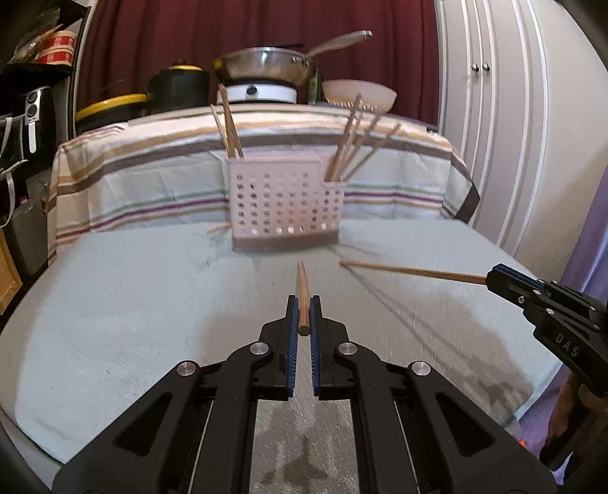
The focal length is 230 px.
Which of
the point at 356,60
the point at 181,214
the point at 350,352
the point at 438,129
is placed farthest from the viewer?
the point at 438,129

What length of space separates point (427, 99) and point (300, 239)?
38.42 inches

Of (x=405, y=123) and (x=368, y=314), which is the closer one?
(x=368, y=314)

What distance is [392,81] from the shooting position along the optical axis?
89.9cm

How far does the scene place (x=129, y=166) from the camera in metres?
0.44

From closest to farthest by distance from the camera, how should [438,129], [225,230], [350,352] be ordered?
[350,352] < [225,230] < [438,129]

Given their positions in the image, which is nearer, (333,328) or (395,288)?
(333,328)

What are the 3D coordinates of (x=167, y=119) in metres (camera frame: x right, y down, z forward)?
(-0.365, -0.335, 0.479)

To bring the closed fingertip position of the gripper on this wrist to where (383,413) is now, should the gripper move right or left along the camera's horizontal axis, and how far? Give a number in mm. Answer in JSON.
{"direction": "right", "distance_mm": 21}

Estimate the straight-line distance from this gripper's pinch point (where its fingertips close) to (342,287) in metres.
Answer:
0.18

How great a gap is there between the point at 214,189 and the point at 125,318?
37.8 centimetres

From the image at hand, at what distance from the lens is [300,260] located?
355mm

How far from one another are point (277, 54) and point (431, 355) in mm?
714

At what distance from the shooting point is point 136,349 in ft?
0.59

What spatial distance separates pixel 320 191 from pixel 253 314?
0.21 meters

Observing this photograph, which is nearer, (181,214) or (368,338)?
(368,338)

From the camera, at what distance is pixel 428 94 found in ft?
2.63

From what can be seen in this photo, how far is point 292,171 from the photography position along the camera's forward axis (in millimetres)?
325

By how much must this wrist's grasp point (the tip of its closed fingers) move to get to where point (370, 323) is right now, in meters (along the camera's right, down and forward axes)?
(0.074, 0.052, 0.116)

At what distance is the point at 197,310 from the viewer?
24.6 cm

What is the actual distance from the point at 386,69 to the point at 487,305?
1.14 metres

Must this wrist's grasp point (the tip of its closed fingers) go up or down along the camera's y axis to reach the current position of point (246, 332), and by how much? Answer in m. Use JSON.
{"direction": "down", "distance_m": 0.055}

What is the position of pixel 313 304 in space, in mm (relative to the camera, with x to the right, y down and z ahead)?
(4, 29, 115)

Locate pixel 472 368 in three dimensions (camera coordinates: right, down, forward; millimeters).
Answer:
(181, 132, 177)

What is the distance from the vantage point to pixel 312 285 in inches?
11.88

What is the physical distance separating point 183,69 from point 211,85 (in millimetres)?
215

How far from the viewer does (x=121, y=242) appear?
1.198 ft
